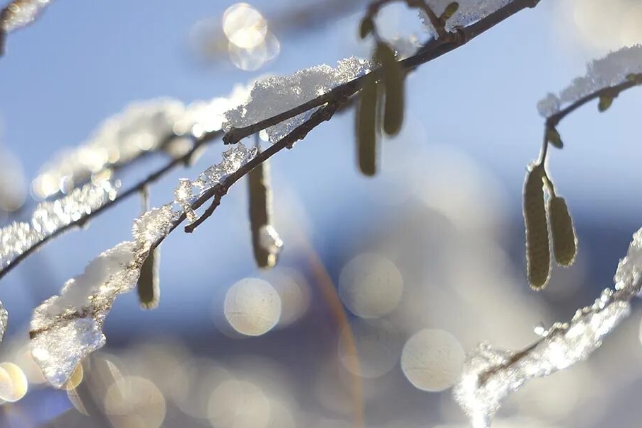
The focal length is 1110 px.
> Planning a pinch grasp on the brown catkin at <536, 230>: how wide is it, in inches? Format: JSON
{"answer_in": 0.2}
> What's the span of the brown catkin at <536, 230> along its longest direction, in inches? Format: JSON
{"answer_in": 1.0}
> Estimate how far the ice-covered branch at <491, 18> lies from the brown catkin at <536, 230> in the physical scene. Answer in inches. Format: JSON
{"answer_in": 2.1}
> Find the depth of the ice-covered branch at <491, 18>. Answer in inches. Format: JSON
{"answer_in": 8.1}
